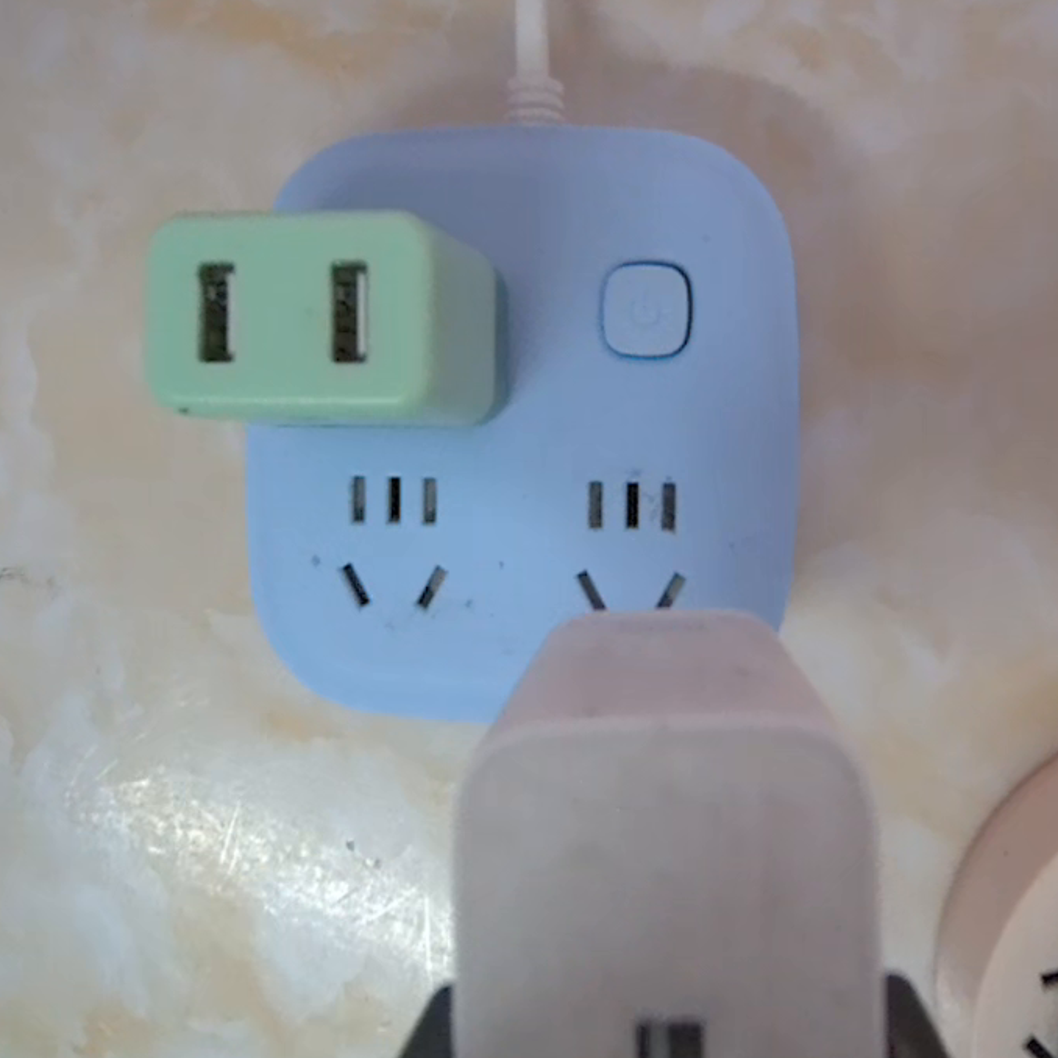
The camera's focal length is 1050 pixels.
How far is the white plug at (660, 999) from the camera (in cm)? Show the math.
True size ≈ 3.1 cm
Edge pixels: (453, 1004), (880, 994)
Apparent size = √((880 − 453)² + (1004 − 994)²) = 427 px
Distance = focal length × true size ÷ apparent size = 1050 × 3.1 ÷ 427 = 7.6 cm
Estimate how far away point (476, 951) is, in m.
0.077
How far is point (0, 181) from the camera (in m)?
0.220
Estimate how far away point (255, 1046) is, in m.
0.219
